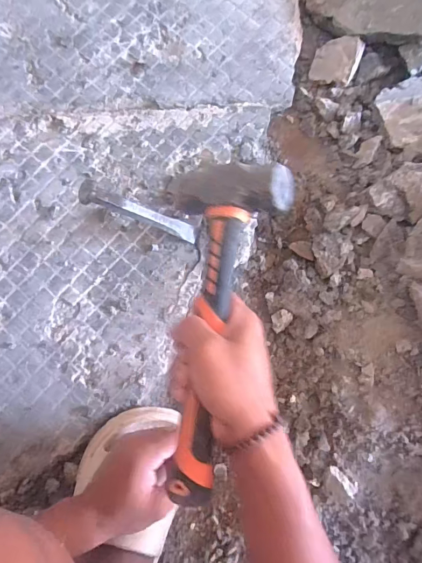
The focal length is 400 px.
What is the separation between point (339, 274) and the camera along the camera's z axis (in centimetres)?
53.1

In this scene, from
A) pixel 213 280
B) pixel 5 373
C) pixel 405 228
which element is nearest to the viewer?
pixel 213 280

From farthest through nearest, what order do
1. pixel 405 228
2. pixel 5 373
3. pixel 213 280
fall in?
pixel 405 228 > pixel 5 373 > pixel 213 280

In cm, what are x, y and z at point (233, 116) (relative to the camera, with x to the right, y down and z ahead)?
(3.1, -22.4, 54.8)

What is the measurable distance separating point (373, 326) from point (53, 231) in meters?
0.438

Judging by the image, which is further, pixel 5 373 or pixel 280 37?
pixel 280 37

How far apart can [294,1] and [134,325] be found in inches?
20.18

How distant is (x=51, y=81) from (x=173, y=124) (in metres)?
0.176

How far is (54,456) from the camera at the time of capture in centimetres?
47.5

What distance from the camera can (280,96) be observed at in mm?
557

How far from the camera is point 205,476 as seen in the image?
31.9cm

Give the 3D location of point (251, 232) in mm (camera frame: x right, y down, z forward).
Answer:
(52, -64, 522)

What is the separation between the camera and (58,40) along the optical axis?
0.554 meters

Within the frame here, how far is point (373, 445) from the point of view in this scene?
50.4 cm

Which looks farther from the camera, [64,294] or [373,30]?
[373,30]

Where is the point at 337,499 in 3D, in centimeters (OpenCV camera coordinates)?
(15.0, 26.0, 48.0)

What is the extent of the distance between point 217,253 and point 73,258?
0.242m

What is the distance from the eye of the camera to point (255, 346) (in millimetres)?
327

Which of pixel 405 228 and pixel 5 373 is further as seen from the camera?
pixel 405 228

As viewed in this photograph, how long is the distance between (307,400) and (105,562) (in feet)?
0.932

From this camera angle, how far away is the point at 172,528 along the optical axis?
1.599 feet

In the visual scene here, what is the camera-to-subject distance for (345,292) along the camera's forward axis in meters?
0.538

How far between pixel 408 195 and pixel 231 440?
1.321ft
